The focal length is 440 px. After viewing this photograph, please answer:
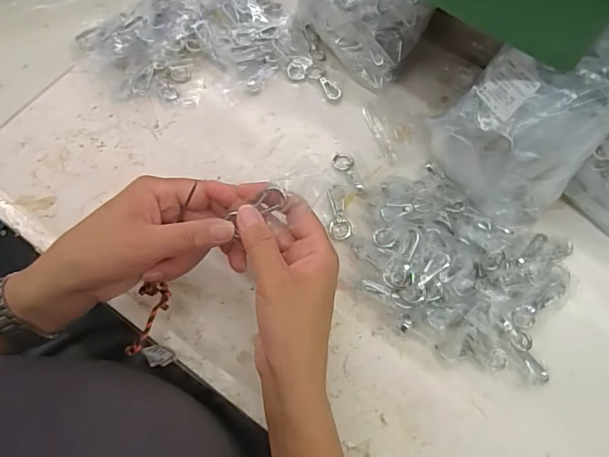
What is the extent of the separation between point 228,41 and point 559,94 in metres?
0.370

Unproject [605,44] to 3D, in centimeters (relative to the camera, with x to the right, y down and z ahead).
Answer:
(24.6, -15.0, 35.7)

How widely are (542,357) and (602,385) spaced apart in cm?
6.8

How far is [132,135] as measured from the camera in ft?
1.601

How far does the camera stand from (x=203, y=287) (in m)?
0.423

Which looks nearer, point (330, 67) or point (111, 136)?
point (111, 136)

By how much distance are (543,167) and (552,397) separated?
0.691 ft

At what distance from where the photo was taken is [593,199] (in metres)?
0.436

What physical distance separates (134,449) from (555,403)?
14.12 inches

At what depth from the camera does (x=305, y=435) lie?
300mm

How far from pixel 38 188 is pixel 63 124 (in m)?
0.080

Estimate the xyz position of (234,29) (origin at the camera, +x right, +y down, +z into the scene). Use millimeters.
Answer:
(-85, -242, 543)

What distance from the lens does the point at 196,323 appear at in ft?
1.348

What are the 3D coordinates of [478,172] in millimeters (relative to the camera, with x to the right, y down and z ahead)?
(166, -54, 417)

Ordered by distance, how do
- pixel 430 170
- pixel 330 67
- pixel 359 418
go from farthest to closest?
1. pixel 330 67
2. pixel 430 170
3. pixel 359 418

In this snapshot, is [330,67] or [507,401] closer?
[507,401]

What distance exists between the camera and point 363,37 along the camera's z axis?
1.581ft

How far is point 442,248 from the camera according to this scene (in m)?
0.404

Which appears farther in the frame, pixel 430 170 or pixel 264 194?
pixel 430 170

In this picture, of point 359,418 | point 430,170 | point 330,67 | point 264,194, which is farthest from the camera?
point 330,67

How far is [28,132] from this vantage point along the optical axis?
0.484m

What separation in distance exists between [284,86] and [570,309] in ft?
1.284

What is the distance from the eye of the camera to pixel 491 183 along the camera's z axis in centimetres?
41.0
